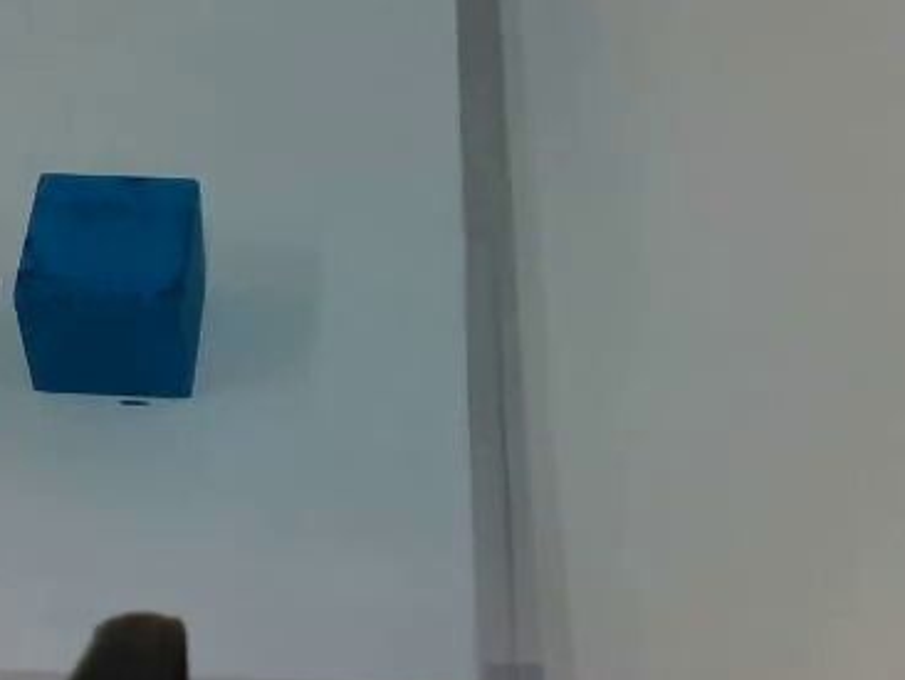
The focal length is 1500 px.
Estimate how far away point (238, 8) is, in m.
0.598
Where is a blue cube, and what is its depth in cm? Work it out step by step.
Position in the image: (110, 295)
Opposite edges: (106, 393), (114, 176)
Size in pixels = √((114 - 106)² + (393 - 176)²) = 217 px
Actual size ≈ 6.8 cm
Depth = focal length × actual size / size in pixels = 1500 × 6.8 / 217 = 47.0 cm
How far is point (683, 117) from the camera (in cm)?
55.7
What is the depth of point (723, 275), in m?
0.507
